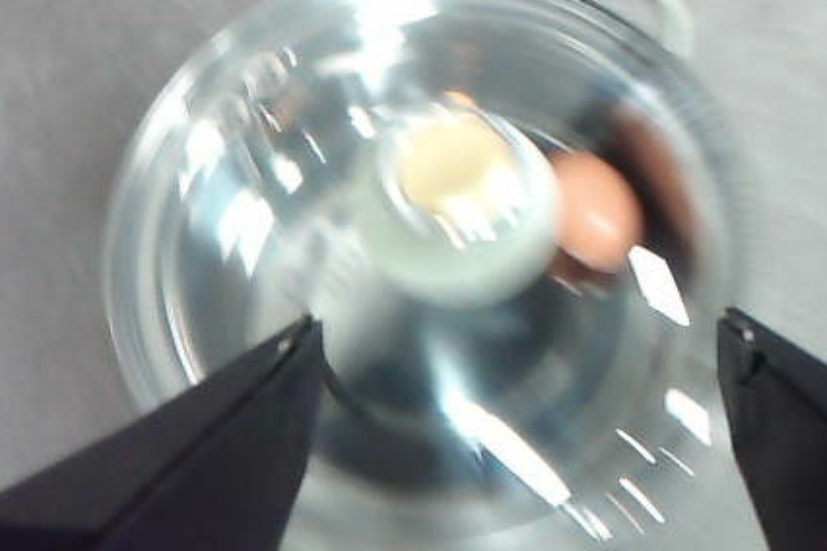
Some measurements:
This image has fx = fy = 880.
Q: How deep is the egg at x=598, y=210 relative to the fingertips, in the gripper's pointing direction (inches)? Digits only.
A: 10.1
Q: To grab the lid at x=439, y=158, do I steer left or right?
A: left
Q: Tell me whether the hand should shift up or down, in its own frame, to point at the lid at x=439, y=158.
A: down
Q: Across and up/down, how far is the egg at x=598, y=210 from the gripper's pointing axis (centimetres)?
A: 3.6 to the right; 9.0 down
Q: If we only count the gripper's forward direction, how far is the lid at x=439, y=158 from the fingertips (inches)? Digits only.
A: 6.0
